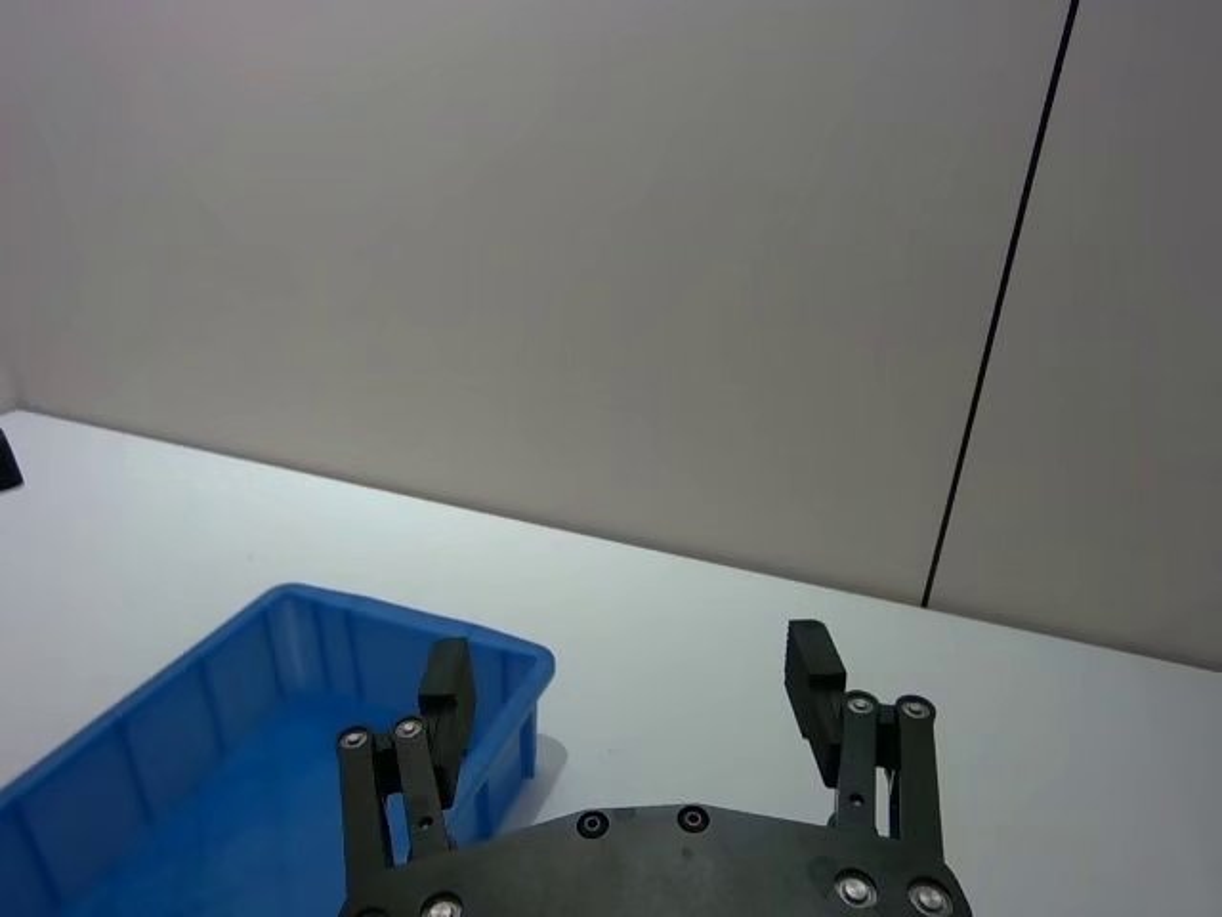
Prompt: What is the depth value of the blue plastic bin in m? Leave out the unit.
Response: 0.388

